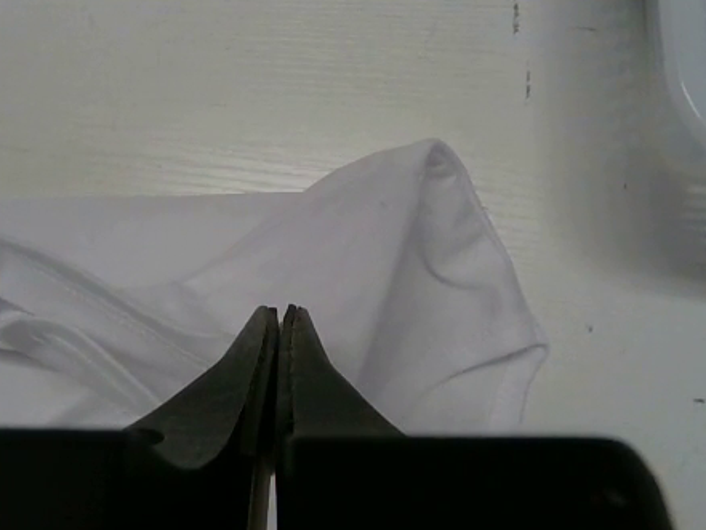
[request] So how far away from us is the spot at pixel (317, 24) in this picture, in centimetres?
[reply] Approx. 30.2 centimetres.
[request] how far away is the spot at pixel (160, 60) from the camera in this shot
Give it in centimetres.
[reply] Approx. 30.3 centimetres.
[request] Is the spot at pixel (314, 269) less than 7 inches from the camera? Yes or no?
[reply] No.
